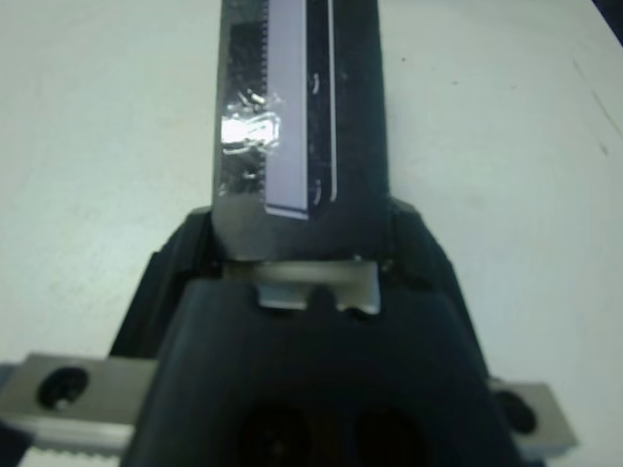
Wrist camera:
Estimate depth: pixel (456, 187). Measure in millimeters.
138mm
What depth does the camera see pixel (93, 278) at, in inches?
4.1in
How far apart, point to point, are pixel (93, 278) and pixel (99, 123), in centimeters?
7.5cm
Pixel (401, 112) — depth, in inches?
6.1in
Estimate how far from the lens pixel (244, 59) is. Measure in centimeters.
10.1cm
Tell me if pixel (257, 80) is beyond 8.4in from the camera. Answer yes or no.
No
